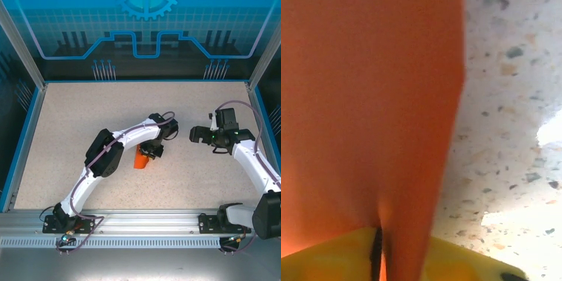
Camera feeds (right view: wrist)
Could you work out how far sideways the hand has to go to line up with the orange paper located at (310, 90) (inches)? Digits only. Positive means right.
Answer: -0.7
